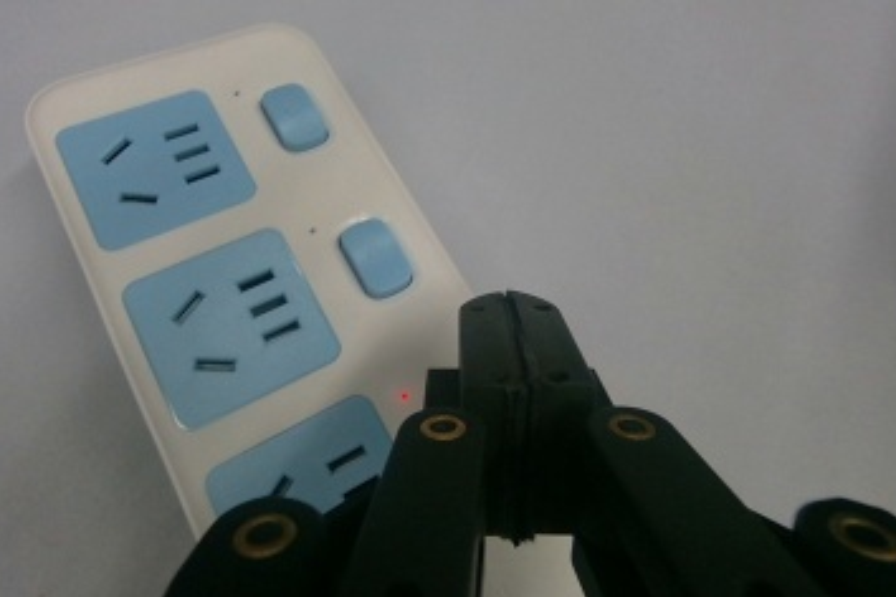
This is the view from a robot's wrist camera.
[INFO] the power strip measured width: 69 mm
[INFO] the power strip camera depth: 117 mm
